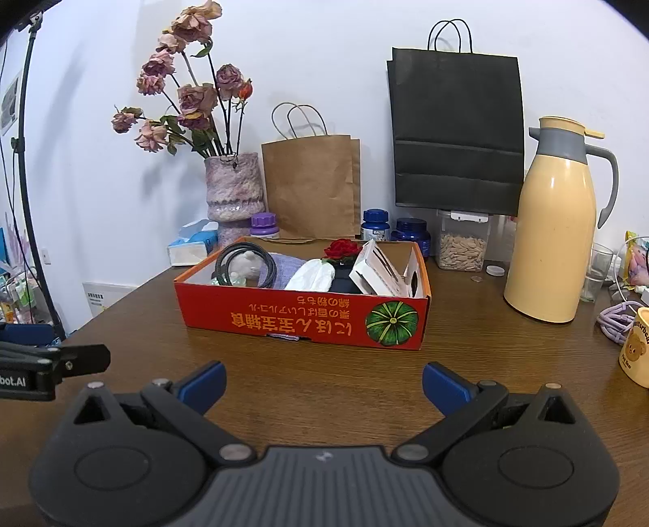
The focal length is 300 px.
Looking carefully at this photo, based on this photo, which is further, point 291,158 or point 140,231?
point 140,231

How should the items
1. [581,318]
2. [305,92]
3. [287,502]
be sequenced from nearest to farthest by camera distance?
[287,502] → [581,318] → [305,92]

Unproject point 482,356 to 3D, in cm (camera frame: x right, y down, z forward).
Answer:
(18.6, 7.6, 31.8)

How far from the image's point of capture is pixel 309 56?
0.526m

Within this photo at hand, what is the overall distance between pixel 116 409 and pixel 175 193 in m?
0.837

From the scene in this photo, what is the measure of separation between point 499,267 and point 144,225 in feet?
3.233

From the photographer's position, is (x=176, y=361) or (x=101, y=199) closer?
(x=176, y=361)

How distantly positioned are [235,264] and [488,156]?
47.4 cm

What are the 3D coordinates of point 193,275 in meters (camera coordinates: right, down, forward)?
(-0.190, -0.023, 0.404)

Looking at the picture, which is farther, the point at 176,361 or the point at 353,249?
the point at 353,249

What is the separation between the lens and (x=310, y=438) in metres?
0.230

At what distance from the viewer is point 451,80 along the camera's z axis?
41.3cm

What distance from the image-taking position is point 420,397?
26.9 centimetres

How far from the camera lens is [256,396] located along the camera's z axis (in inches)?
10.89

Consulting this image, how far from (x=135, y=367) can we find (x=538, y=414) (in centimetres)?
38.7

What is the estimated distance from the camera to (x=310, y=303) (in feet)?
1.092

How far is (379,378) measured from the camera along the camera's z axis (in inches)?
11.74

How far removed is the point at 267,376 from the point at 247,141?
57.8 cm

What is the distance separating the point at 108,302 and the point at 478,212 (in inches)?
50.34

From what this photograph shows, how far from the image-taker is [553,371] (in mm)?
273

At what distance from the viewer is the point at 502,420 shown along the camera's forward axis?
0.075 metres

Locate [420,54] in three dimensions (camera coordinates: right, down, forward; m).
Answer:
(0.177, -0.442, 0.410)

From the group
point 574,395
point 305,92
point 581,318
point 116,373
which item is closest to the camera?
point 574,395
